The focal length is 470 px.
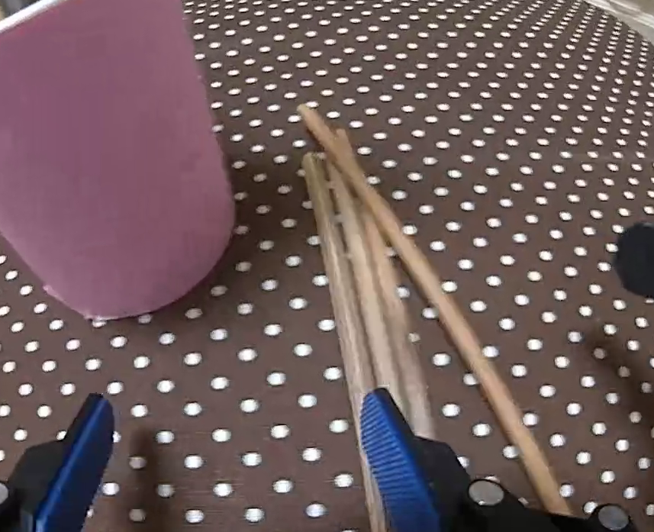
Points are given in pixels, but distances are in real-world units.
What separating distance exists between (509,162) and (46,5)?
0.604 feet

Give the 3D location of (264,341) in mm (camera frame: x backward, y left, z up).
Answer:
(-149, 20, -24)

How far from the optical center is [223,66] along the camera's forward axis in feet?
0.749

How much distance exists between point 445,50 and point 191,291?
0.628 feet

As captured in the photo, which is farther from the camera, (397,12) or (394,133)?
(397,12)

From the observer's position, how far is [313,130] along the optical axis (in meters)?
0.191

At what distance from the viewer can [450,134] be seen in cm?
20.2

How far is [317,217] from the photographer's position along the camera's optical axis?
0.172 metres

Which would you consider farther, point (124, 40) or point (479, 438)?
point (479, 438)

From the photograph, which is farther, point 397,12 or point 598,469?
point 397,12

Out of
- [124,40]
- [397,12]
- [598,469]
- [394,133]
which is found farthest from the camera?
[397,12]

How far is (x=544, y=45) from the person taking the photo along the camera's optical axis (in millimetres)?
250

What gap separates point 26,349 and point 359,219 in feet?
0.435

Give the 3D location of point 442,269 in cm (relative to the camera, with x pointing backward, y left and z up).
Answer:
(-16.5, -4.2, -0.1)

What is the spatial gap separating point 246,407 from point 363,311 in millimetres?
49

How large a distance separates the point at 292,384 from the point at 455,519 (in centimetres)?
7.7

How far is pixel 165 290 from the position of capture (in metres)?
0.149

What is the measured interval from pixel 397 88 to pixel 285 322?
5.27 inches

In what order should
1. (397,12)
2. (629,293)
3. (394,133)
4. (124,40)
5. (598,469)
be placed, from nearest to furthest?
(124,40), (598,469), (629,293), (394,133), (397,12)

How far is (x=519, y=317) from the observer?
0.156 m

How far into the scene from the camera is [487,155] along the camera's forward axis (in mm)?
196

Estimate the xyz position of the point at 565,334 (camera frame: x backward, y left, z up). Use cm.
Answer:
(-15.3, -8.7, -2.3)

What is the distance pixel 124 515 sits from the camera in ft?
0.385
